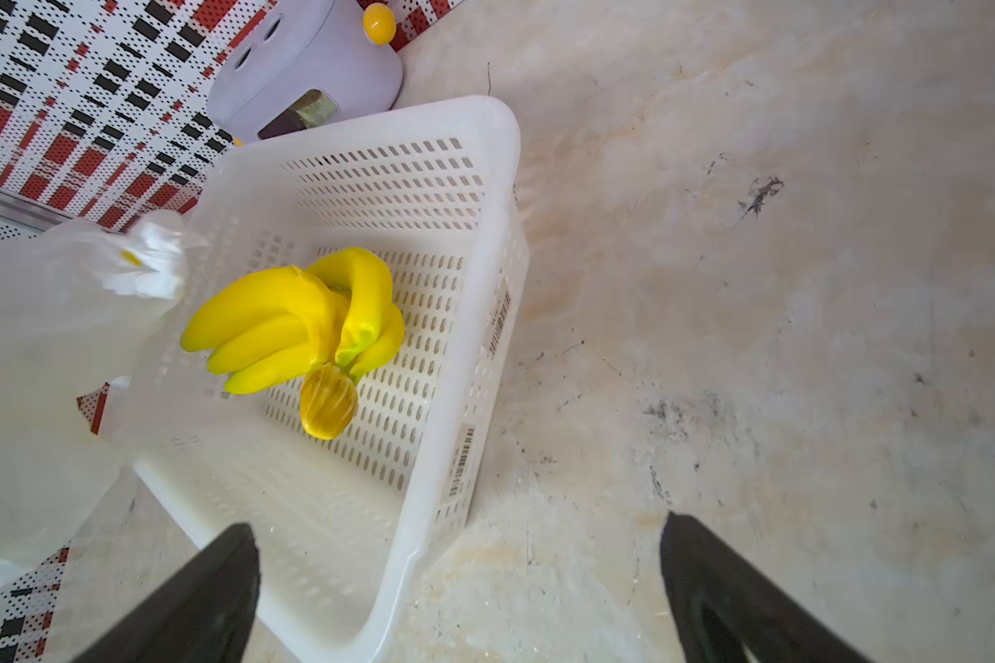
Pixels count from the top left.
the banana at (354,270) forward separation from fingertips along the gripper's axis (centimetres):
22.8
the banana at (354,270) offset left or right of the jaws (centimetres; count right as positive):
-7.8
